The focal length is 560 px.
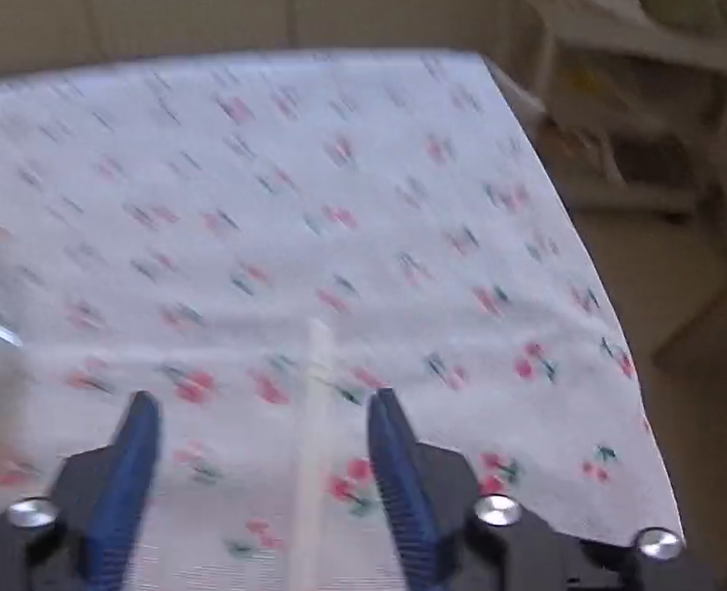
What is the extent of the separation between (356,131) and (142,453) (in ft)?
0.69

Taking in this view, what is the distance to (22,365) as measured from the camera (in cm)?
18.2

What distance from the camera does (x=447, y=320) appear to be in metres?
0.21

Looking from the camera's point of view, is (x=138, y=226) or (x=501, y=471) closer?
(x=501, y=471)

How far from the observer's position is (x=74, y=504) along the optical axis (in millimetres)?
75

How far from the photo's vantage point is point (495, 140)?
0.875 feet

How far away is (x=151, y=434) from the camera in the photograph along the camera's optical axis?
101 mm

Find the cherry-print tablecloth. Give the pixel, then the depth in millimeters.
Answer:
[260, 205], 237 millimeters

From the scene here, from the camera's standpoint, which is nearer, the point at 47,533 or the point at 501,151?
the point at 47,533

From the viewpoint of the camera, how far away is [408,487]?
0.09m

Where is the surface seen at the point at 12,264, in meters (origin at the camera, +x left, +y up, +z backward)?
(0.154, 0.013, -0.212)

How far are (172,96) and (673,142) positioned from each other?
0.80 meters

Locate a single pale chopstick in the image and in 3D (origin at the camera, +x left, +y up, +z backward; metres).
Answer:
(306, 534), at (0.015, -0.073, -0.161)

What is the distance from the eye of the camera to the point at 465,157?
0.26m

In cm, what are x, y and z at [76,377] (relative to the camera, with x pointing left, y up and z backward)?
(10.4, -3.1, -18.4)

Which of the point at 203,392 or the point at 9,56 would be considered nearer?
the point at 203,392

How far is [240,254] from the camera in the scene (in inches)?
8.74

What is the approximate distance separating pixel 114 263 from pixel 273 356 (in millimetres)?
82

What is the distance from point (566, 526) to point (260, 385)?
0.12m
